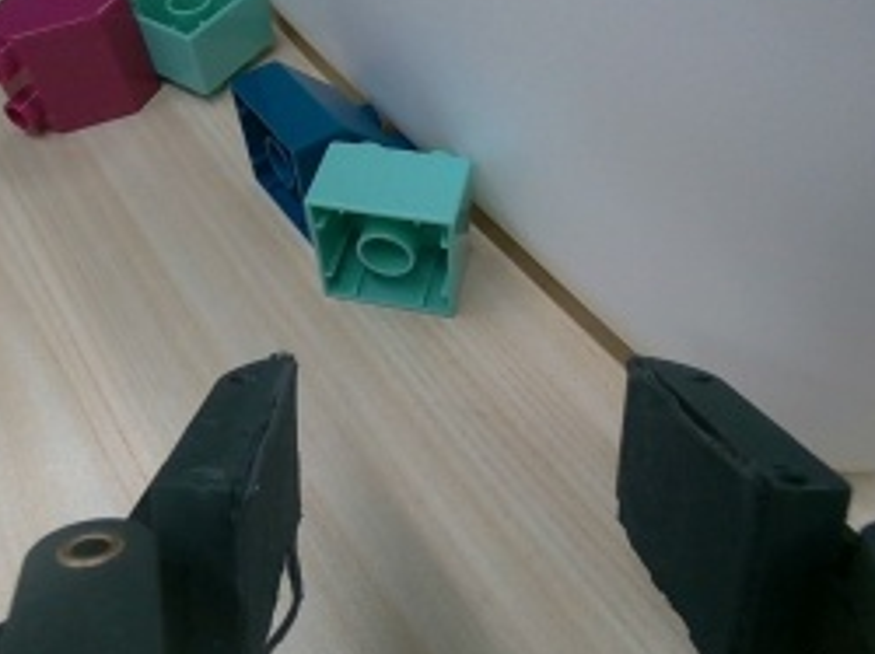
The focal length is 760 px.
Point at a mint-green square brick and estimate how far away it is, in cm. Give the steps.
Pixel: (386, 201)
Edge pixels: (310, 219), (467, 236)
Apparent span = sqrt((467 - 310)**2 + (236 - 219)**2) = 158 px
Actual span ~ 3.4 cm
Distance from the camera = focal length * actual span / apparent span = 760 * 3.4 / 158 = 16.4 cm
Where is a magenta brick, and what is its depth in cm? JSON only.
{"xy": [64, 54], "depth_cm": 20.3}
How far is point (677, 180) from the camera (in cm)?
12.0
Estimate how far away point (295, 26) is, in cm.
22.1
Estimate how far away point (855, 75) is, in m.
0.09
